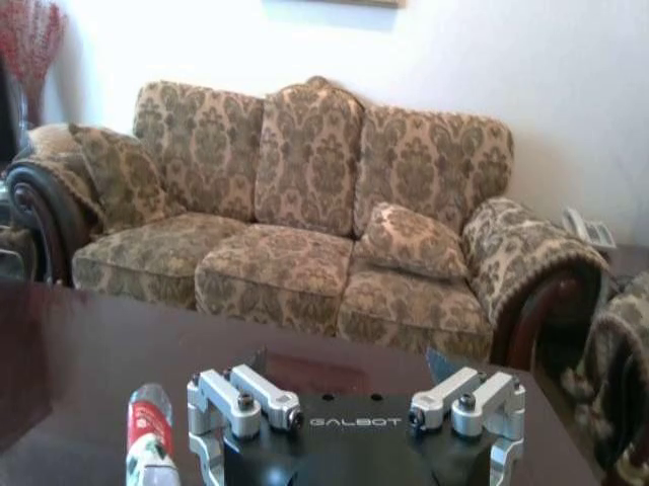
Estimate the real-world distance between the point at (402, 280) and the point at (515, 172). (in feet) 3.6
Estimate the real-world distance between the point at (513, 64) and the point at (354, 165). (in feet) 3.2
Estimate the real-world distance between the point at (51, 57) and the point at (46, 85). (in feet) 0.7
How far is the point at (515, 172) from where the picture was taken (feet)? 6.2
